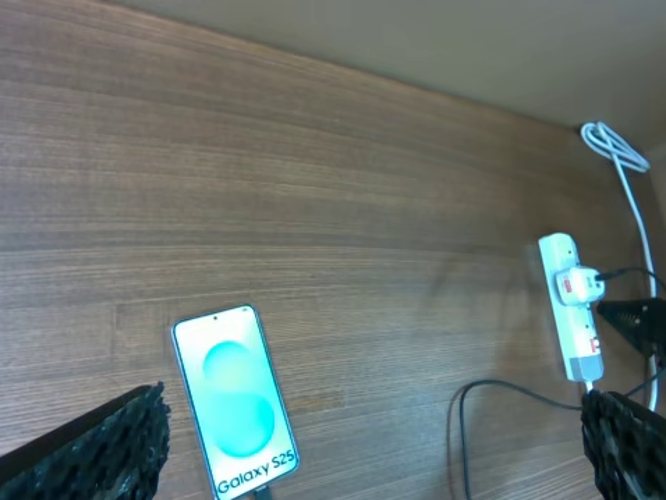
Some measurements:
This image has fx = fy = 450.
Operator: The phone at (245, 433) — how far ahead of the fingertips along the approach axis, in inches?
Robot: 7.5 inches
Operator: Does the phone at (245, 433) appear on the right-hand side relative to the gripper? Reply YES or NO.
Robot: NO
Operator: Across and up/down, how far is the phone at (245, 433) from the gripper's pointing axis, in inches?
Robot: left 4.4 inches and down 8.6 inches
